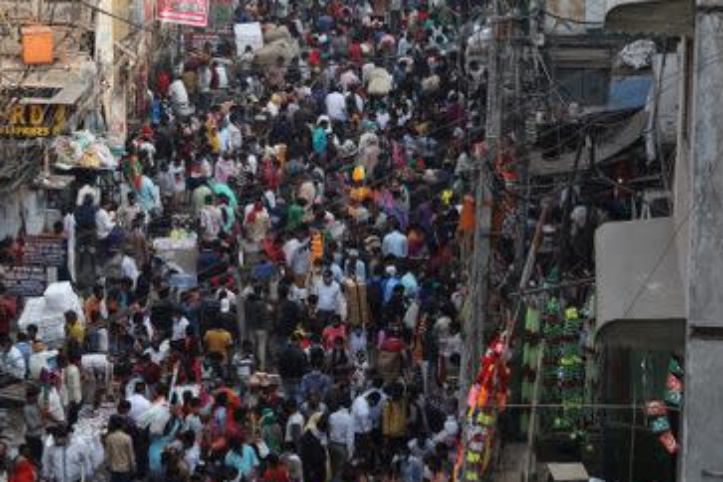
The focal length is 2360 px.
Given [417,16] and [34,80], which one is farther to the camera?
[417,16]

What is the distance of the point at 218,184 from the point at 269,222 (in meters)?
1.91

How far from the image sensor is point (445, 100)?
3434cm

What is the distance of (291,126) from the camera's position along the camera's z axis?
31.7 metres

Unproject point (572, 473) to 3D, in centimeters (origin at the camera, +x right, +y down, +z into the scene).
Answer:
(145, 159, 1621)

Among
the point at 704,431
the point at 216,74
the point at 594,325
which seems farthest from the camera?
the point at 216,74

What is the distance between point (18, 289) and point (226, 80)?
43.5ft

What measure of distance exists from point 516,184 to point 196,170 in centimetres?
732

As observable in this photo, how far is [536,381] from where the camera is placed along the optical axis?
17.5 meters

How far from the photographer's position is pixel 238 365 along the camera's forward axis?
73.2ft

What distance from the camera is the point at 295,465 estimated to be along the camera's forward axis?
1924 centimetres

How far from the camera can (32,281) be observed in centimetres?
2422

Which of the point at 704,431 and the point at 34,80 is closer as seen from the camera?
the point at 704,431

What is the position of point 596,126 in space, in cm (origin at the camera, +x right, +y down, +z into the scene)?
(248, -121, 2494)

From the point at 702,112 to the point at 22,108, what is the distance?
12.1 meters

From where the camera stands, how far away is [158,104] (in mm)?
35476

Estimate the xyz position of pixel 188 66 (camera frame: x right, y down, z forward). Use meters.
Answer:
(-2.79, -2.80, 37.88)

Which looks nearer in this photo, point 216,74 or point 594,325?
point 594,325

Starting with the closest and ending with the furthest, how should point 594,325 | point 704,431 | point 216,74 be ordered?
point 704,431, point 594,325, point 216,74

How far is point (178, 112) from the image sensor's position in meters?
34.7

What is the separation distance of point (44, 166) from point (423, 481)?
31.6 ft

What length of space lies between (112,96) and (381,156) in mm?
3897

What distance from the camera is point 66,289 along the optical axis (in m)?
23.5
